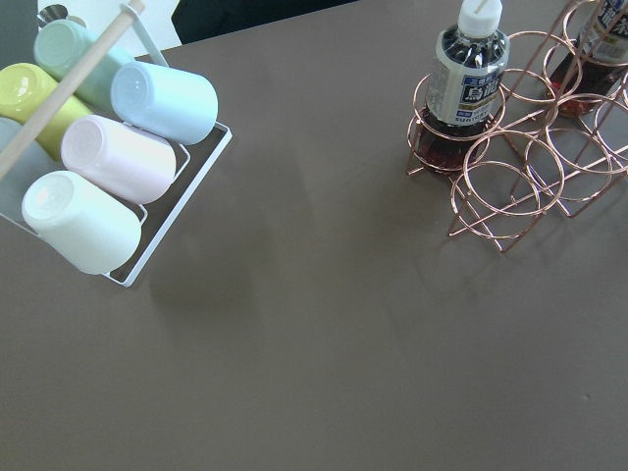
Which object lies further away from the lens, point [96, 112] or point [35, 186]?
point [96, 112]
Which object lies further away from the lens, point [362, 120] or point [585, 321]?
point [362, 120]
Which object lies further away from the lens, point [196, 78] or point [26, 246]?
point [26, 246]
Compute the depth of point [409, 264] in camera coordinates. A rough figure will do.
roughly 502 mm
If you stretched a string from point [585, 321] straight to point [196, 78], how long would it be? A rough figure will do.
roughly 468 mm
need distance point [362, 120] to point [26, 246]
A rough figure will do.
roughly 436 mm
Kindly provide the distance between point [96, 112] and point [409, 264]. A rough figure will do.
roughly 387 mm
